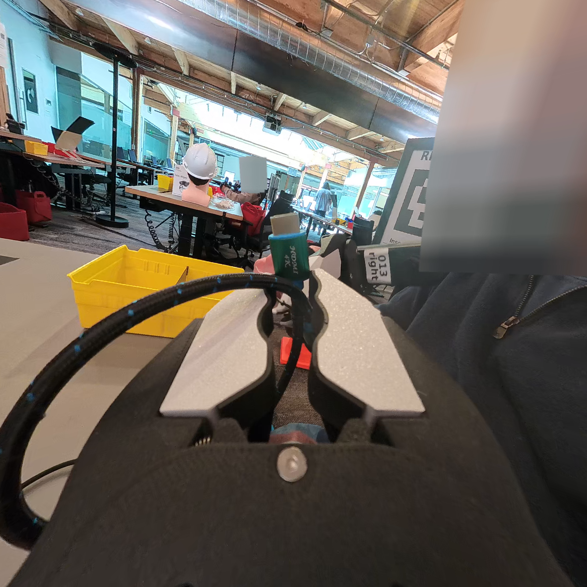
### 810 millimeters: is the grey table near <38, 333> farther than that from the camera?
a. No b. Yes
a.

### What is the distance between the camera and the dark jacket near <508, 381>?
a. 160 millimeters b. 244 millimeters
b.

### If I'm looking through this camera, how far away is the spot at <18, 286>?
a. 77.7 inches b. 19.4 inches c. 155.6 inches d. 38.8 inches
b.

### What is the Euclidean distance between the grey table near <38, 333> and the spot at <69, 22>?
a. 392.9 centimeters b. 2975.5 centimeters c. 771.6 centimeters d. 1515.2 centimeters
c.

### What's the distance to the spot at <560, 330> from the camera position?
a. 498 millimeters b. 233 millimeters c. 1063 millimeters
b.

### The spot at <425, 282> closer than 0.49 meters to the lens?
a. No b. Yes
b.

